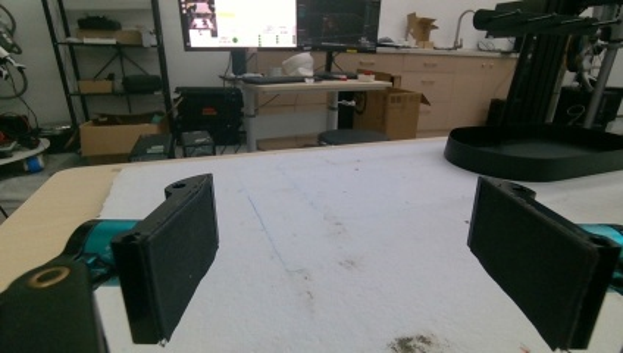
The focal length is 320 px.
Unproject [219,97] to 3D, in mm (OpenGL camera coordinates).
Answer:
(-623, 535, -2157)

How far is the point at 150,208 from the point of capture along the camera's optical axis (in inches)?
12.08

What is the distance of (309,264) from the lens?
22.6 cm

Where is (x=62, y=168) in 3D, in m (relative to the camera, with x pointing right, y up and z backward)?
(-1.749, 0.059, -2.218)

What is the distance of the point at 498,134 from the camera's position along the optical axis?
53.9 cm

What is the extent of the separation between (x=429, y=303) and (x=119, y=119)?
9.185ft

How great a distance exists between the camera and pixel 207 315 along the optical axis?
0.578 ft

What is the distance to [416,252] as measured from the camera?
0.245m

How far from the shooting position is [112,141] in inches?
85.20

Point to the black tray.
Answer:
[537, 150]

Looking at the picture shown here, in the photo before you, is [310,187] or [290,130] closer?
[310,187]

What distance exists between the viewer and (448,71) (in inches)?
102.34

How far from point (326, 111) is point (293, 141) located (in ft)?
1.052

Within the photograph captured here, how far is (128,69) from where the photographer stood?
261.0 centimetres

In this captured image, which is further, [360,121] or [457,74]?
[457,74]

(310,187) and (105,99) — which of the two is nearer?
(310,187)

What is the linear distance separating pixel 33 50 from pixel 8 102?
455 millimetres

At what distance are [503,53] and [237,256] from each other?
3.209m
